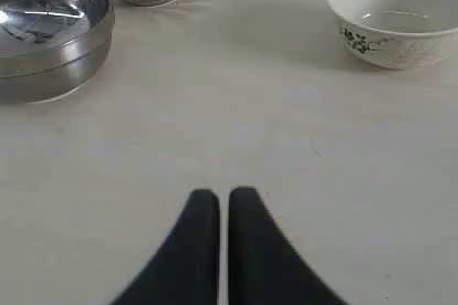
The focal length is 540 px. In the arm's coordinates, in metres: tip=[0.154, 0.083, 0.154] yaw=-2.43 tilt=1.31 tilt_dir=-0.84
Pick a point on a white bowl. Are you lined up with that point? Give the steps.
White bowl: at (406, 16)
Going straight down, the gripper lands: below the image
Error right in the image ≈ 0.164 m
Error up in the image ≈ 0.374 m
Image right, in the arm's axes = (cos(yaw), sin(yaw)) = (cos(-2.43), sin(-2.43)) = (-0.757, -0.653)
Image up, in the arm's axes = (-sin(yaw), cos(yaw)) = (0.653, -0.757)
Move = error right · image right + error up · image up = 0.164 · (-0.757, -0.653) + 0.374 · (0.653, -0.757) = (0.120, -0.390) m
New position = tip + move = (0.154, 0.083) + (0.120, -0.390) = (0.274, -0.307) m
Length of the move = √(0.120² + (-0.390)²) = 0.408 m
Lined up (within 0.02 m)? 0.408 ≥ 0.02, so no
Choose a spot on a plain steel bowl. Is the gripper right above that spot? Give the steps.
Plain steel bowl: at (24, 37)
Going straight down, the gripper lands: below the image
Error right in the image ≈ -0.181 m
Error up in the image ≈ 0.335 m
Image right, in the arm's axes = (cos(yaw), sin(yaw)) = (cos(-2.43), sin(-2.43)) = (-0.757, -0.653)
Image up, in the arm's axes = (-sin(yaw), cos(yaw)) = (0.653, -0.757)
Move = error right · image right + error up · image up = -0.181 · (-0.757, -0.653) + 0.335 · (0.653, -0.757) = (0.356, -0.135) m
New position = tip + move = (0.154, 0.083) + (0.356, -0.135) = (0.510, -0.052) m
Length of the move = √(0.356² + (-0.135)²) = 0.381 m
Lined up (within 0.02 m)? 0.381 ≥ 0.02, so no
